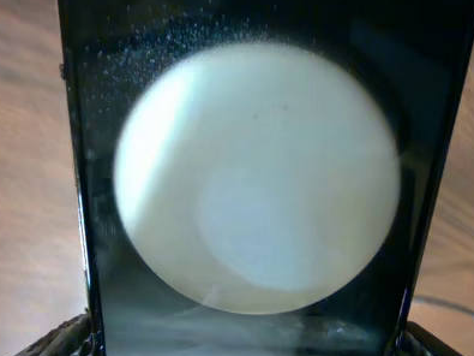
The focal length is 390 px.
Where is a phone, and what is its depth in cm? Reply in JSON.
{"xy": [204, 352], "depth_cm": 9.3}
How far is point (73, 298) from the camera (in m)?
0.219
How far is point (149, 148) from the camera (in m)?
0.073
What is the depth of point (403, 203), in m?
0.080
